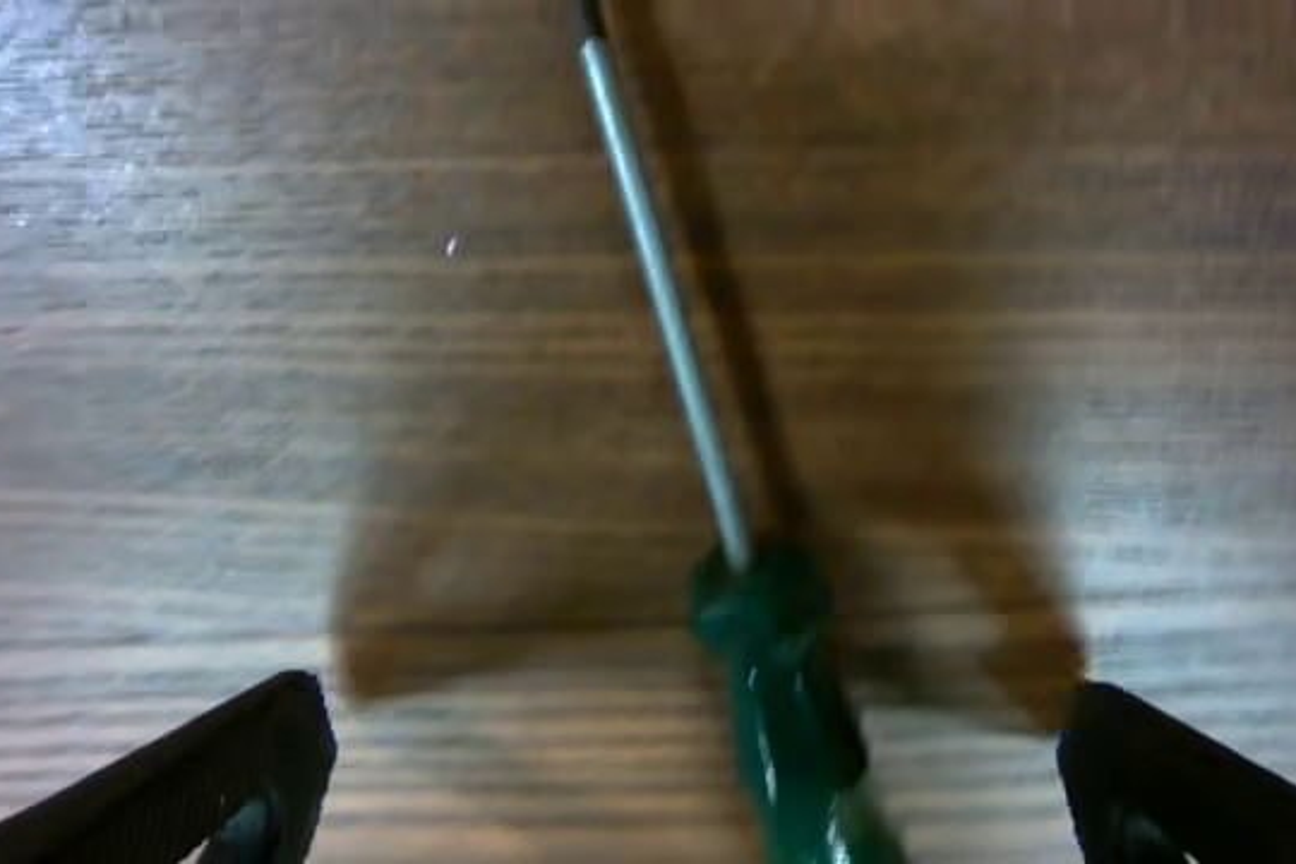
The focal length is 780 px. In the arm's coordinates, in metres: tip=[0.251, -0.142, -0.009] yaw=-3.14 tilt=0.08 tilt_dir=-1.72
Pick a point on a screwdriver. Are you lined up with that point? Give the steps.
Screwdriver: pixel (771, 661)
Spot straight below the gripper: (691, 695)
Offset right in the picture ≈ 0.008 m
Offset up in the picture ≈ 0.012 m
Picture right, in the arm's axes = (cos(yaw), sin(yaw)) = (cos(-3.14), sin(-3.14)) = (-1.000, -0.002)
Picture up, in the arm's axes = (-sin(yaw), cos(yaw)) = (0.002, -1.000)
Move = offset right × picture right + offset up × picture up = 0.008 × (-1.000, -0.002) + 0.012 × (0.002, -1.000) = (-0.008, -0.012) m
Target = tip + move = (0.251, -0.142) + (-0.008, -0.012) = (0.243, -0.154) m
Length of the move = √((-0.008)² + (-0.012)²) = 0.014 m
Lined up (within 0.02 m)? 0.014 < 0.02, so yes
